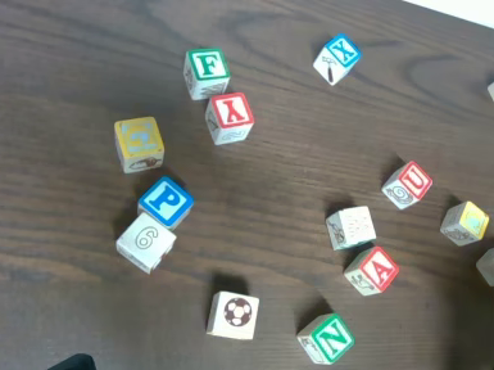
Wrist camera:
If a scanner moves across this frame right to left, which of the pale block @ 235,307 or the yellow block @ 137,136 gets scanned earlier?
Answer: the pale block
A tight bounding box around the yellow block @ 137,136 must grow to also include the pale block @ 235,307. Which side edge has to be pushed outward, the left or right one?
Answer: right
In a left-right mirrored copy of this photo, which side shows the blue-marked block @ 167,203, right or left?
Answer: right
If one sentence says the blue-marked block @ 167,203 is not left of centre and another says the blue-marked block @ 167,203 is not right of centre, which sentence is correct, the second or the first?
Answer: the second
